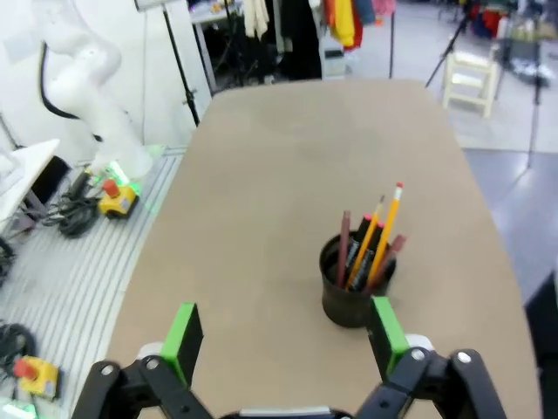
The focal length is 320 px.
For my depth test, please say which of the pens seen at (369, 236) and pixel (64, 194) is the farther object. It would be pixel (64, 194).
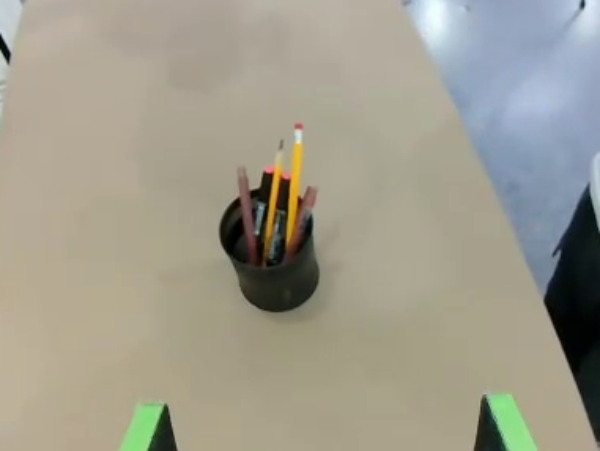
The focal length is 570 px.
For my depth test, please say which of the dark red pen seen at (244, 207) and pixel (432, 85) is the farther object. It would be pixel (432, 85).
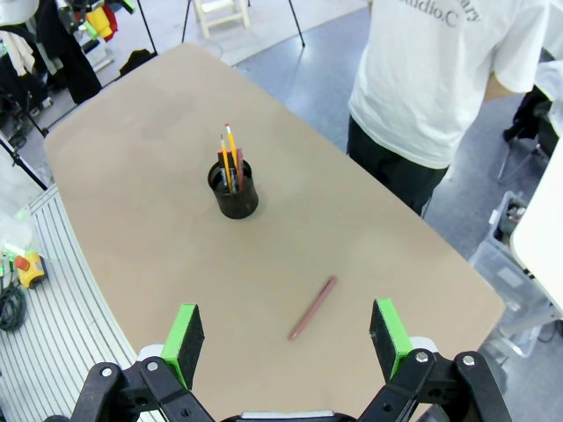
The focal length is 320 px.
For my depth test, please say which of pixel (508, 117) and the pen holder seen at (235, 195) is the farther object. It would be pixel (508, 117).
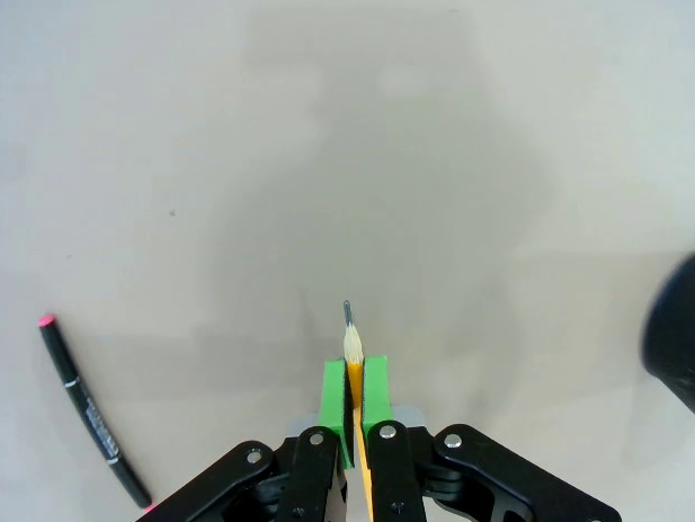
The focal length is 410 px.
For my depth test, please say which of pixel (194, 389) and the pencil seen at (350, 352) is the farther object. It would be pixel (194, 389).
